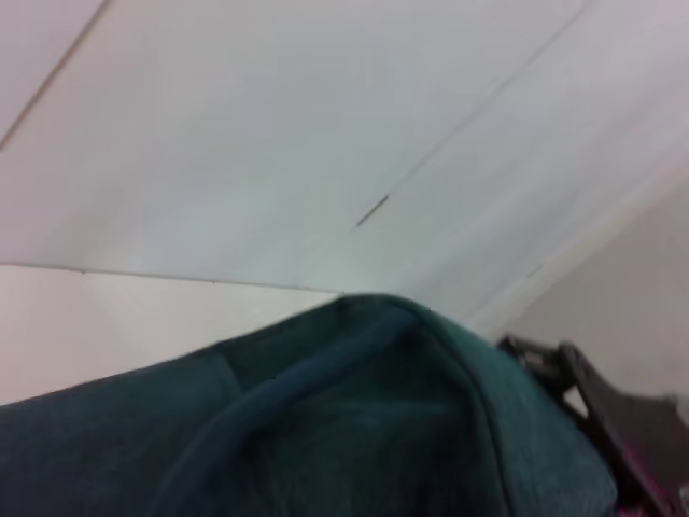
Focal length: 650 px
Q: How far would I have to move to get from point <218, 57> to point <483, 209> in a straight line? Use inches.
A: They're about 20.5in apart.
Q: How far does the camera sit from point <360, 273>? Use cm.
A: Maybe 77.9cm.
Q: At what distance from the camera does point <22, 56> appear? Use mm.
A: Roughly 310mm from the viewpoint.
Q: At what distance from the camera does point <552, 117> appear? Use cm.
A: Close to 70.7cm.
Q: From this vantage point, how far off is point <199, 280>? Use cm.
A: The depth is 57.4cm.
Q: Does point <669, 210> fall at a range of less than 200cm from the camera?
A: Yep
